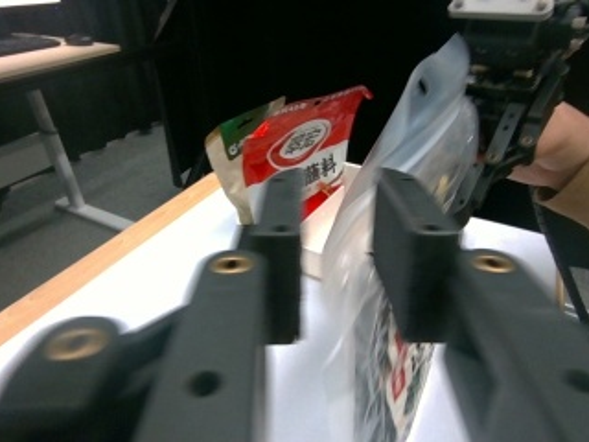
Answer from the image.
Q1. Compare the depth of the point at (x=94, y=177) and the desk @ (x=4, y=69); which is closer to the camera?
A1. the desk @ (x=4, y=69)

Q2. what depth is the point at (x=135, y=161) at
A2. ~2.416 m

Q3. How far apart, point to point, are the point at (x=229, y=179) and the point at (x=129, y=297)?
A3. ~0.180 m

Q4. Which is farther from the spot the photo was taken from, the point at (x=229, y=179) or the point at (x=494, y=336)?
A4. the point at (x=229, y=179)

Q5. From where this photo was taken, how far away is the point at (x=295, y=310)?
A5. ~0.094 m

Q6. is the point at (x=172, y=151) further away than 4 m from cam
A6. no

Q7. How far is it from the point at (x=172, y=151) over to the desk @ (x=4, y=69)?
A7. ~0.600 m

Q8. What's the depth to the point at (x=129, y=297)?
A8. ~0.475 m

